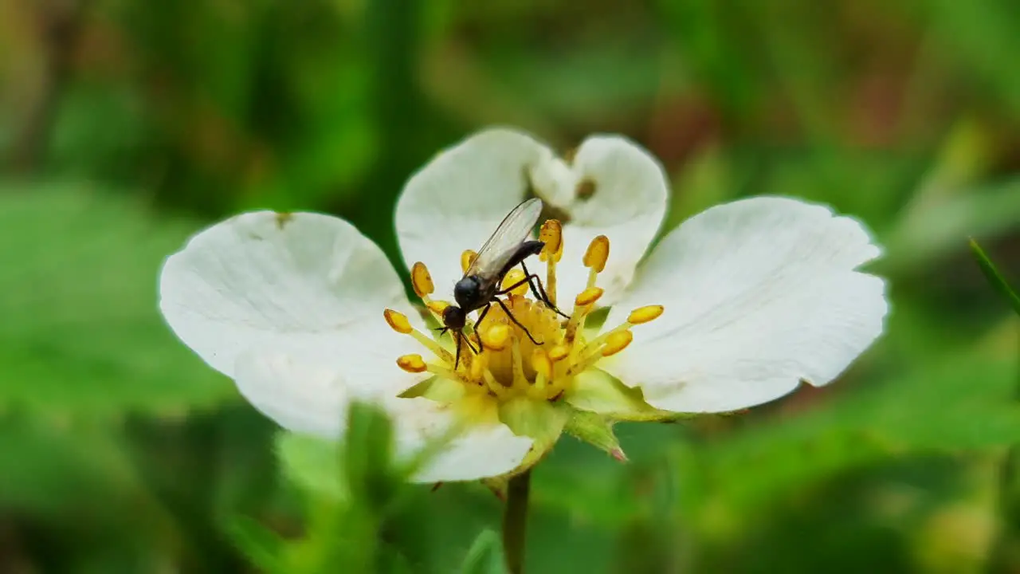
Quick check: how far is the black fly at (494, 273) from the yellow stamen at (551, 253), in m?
0.003 meters.

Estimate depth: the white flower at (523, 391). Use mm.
44 millimeters.

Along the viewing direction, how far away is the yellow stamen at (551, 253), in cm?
4.8 centimeters.

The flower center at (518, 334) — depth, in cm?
4.6 centimeters.

